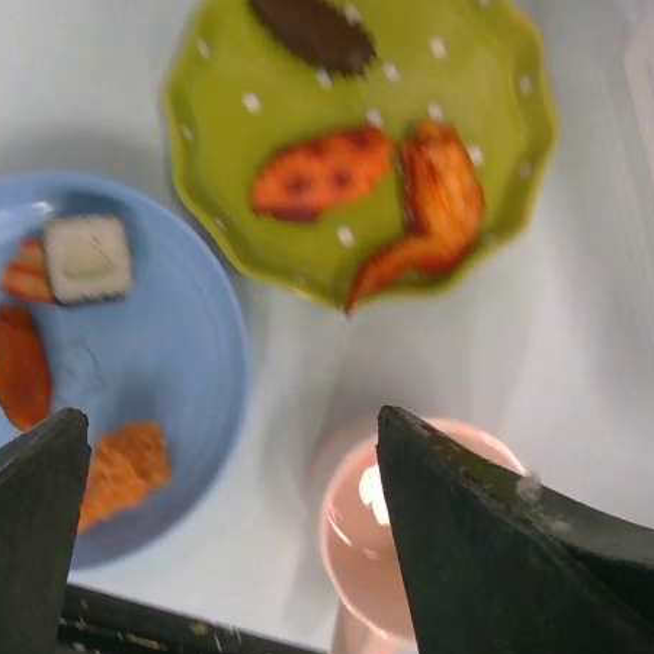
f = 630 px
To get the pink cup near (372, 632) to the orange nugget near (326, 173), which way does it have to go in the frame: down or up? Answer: Up
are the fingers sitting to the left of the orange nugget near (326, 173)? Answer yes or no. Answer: Yes
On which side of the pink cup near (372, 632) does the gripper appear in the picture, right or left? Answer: Left
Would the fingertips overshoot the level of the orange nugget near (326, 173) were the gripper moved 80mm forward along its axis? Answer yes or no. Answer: No
